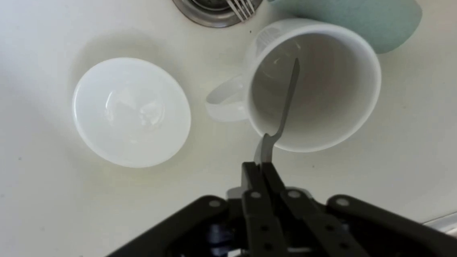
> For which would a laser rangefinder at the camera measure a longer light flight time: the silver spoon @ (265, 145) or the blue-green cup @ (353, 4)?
the blue-green cup
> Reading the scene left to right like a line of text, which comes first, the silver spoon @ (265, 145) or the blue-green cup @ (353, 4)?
the silver spoon
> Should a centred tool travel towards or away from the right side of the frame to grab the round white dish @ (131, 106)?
away from
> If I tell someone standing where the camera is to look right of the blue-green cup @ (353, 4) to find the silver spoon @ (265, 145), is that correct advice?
no
